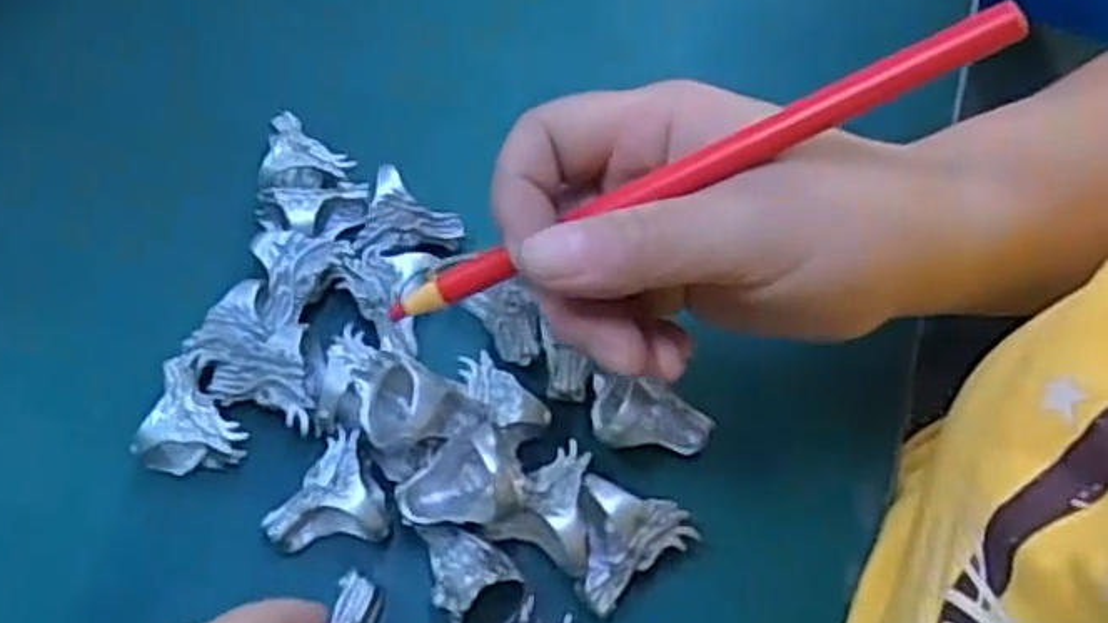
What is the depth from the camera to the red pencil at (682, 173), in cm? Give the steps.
Opposite edges: (394, 317), (1022, 16)
Actual size across the view ≈ 17.1 cm
Size in the image = √((1022 - 394)² + (317 - 16)²) = 696 px
Focal length ≈ 1000 px
Depth = focal length · actual size / size in the image = 1000 · 17.1 / 696 = 24.6 cm
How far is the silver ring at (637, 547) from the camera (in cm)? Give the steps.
Opposite edges: (599, 477), (600, 620)
Actual size across the view ≈ 4.2 cm
Size in the image = √((600 - 599)² + (620 - 477)²) = 143 px
Depth = focal length · actual size / size in the image = 1000 · 4.2 / 143 = 29.4 cm
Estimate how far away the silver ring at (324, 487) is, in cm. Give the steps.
Opposite edges: (262, 521), (390, 521)
Actual size across the view ≈ 3.9 cm
Size in the image = 390 - 262 = 128 px
Depth = focal length · actual size / size in the image = 1000 · 3.9 / 128 = 30.5 cm
